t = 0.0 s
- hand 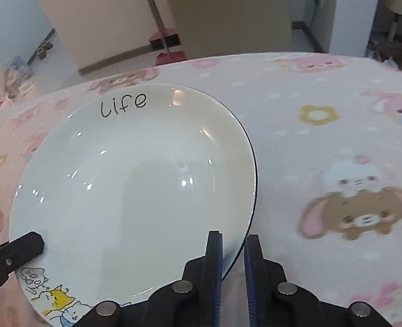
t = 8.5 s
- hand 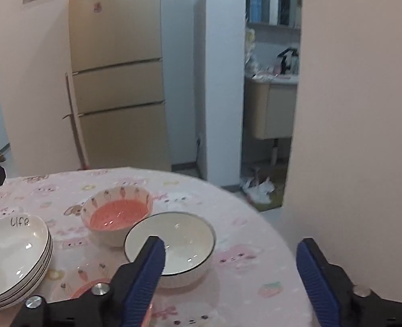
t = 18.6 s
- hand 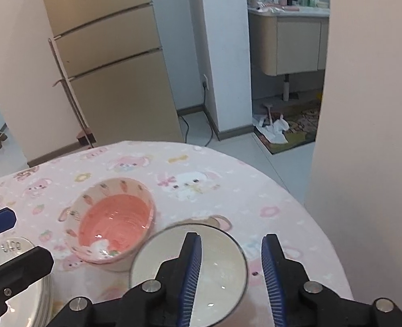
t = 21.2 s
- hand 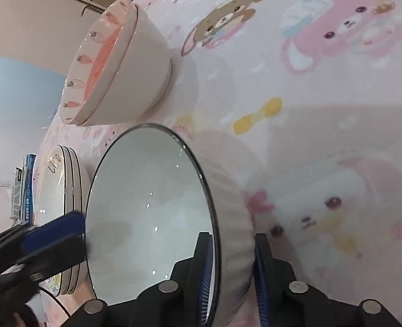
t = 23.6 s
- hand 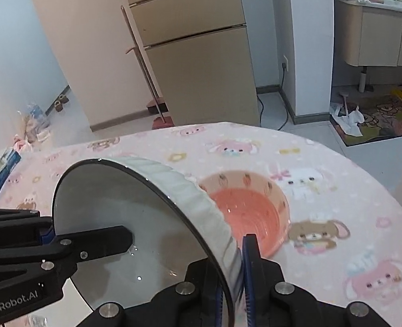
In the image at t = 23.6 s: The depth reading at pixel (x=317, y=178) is 34 cm.
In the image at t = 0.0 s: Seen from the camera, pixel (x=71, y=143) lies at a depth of 20 cm.
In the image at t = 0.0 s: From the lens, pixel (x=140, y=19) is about 128 cm away.
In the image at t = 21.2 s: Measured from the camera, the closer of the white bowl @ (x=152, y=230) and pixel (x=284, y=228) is pixel (x=284, y=228).
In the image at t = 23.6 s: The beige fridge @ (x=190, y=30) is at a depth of 106 cm.
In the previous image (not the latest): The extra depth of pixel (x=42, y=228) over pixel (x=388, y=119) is 6 cm.
